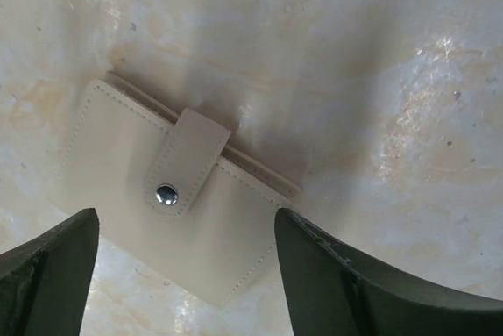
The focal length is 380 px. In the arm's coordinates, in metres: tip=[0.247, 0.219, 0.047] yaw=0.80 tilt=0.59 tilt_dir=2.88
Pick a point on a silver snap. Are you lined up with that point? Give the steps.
Silver snap: at (166, 195)
Where the gripper would land: (202, 192)
Gap right in the picture ≈ -0.017 m
Gap up in the picture ≈ -0.004 m
Picture right, in the arm's axes = (cos(yaw), sin(yaw)) = (cos(0.80), sin(0.80)) = (0.697, 0.717)
Picture up, in the arm's axes = (-sin(yaw), cos(yaw)) = (-0.717, 0.697)
Move = gap right × picture right + gap up × picture up = -0.017 × (0.697, 0.717) + (-0.004) × (-0.717, 0.697) = (-0.009, -0.015) m
New position = tip + move = (0.247, 0.219) + (-0.009, -0.015) = (0.238, 0.204) m
Distance to move = √((-0.009)² + (-0.015)²) = 0.017 m
Lined up (within 0.02 m)? 0.017 < 0.02, so yes
